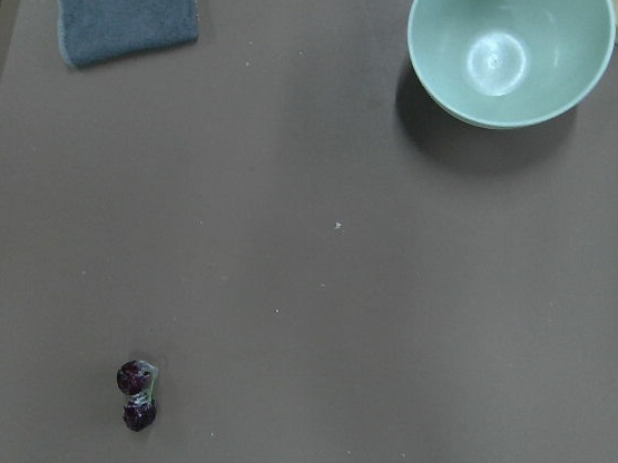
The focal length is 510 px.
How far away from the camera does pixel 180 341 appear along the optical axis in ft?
1.40

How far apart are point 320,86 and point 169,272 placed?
0.20 metres

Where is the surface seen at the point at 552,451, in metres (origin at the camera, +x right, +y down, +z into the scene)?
(0.177, 0.160, 0.367)

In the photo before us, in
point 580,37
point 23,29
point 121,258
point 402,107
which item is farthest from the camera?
point 23,29

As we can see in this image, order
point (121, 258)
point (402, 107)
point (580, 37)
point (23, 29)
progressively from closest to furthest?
1. point (580, 37)
2. point (402, 107)
3. point (121, 258)
4. point (23, 29)

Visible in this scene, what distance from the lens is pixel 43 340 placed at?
451 millimetres

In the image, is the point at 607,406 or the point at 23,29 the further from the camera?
the point at 23,29

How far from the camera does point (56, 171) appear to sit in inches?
18.18

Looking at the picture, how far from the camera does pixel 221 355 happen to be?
1.379 ft

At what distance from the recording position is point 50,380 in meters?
0.45

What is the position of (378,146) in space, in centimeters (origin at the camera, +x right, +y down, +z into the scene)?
(5.5, -6.8, 40.9)

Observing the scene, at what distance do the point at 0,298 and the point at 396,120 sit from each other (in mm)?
376

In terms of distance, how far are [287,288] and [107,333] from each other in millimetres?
160

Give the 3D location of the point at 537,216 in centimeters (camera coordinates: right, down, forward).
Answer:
(17.2, -1.1, 38.2)

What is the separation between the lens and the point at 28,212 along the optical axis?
0.46 meters

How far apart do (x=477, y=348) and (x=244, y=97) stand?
274 mm

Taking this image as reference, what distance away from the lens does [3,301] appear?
1.515 ft

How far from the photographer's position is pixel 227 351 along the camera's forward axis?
1.377 ft

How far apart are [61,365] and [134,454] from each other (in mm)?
98

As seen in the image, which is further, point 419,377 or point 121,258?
point 121,258

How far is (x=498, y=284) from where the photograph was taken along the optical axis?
0.38 metres

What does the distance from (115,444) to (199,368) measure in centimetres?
9.7
